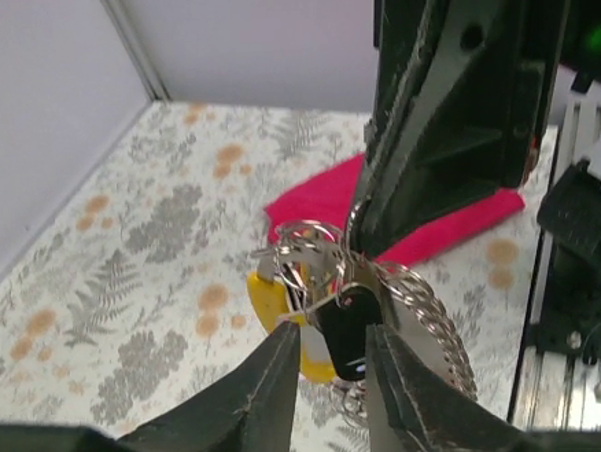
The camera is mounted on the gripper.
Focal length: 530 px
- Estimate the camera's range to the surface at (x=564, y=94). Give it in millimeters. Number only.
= 751
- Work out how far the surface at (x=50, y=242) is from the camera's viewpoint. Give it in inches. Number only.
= 32.3
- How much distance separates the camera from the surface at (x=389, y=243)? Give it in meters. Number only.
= 0.178
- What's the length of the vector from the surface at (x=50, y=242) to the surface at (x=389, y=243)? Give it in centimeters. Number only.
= 75.7
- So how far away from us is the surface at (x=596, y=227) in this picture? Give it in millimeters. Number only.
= 453
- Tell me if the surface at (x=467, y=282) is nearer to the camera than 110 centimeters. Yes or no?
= Yes.
